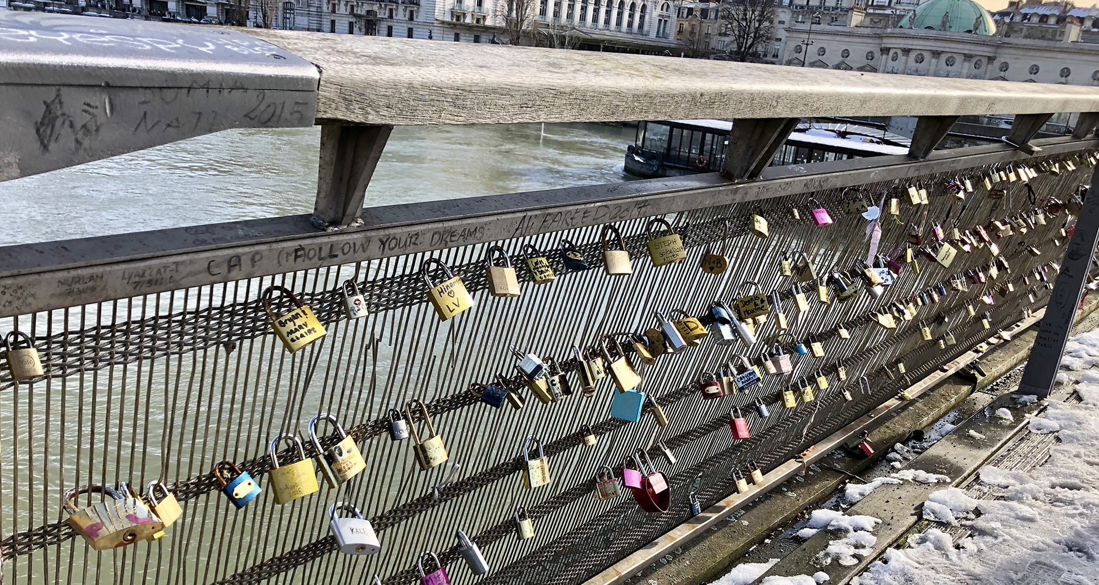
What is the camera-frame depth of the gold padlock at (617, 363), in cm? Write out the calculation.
Edges: (606, 335), (631, 389)
Physical size across the line of sight ≈ 21.0 cm
Size in pixels = √((631 − 606)² + (389 − 335)²) = 60 px
Focal length ≈ 880 px
Depth = focal length × physical size ÷ size in pixels = 880 × 21.0 ÷ 60 = 308.0 cm
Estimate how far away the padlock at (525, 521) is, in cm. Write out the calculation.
Edges: (520, 507), (527, 539)
Physical size across the line of sight ≈ 11.8 cm
Size in pixels = √((527 − 520)² + (539 − 507)²) = 33 px
Depth = focal length × physical size ÷ size in pixels = 880 × 11.8 ÷ 33 = 314.7 cm
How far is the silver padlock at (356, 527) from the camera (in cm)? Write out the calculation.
Edges: (341, 501), (361, 554)
Physical size across the line of sight ≈ 14.8 cm
Size in pixels = √((361 − 341)² + (554 − 501)²) = 57 px
Depth = focal length × physical size ÷ size in pixels = 880 × 14.8 ÷ 57 = 228.5 cm
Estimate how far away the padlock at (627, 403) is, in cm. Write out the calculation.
Edges: (634, 389), (626, 420)
Physical size across the line of sight ≈ 11.2 cm
Size in pixels = √((634 − 626)² + (420 − 389)²) = 32 px
Depth = focal length × physical size ÷ size in pixels = 880 × 11.2 ÷ 32 = 308.0 cm
